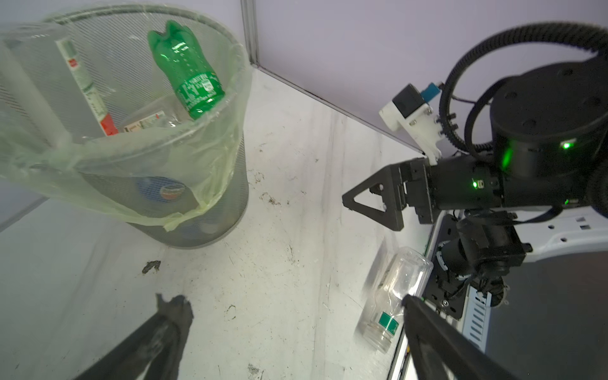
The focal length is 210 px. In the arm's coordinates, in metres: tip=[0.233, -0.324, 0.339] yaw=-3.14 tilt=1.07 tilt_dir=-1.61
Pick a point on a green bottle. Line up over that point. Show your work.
Green bottle: pixel (178, 56)
Going straight down, the gripper lands at: (286, 334)
Offset right in the picture ≈ -0.151 m
Offset up in the picture ≈ 0.269 m
Picture right, in the arm's axes = (cos(yaw), sin(yaw)) = (cos(-3.14), sin(-3.14)) = (-1.000, -0.002)
Picture up, in the arm's axes = (-sin(yaw), cos(yaw)) = (0.002, -1.000)
Move = offset right × picture right + offset up × picture up = -0.151 × (-1.000, -0.002) + 0.269 × (0.002, -1.000) = (0.152, -0.269) m
New position = tip + move = (0.233, -0.324) + (0.152, -0.269) = (0.385, -0.593) m
Distance to move = √(0.152² + (-0.269)²) = 0.309 m
Lined up before moving (within 0.02 m)? 0.309 ≥ 0.02, so no
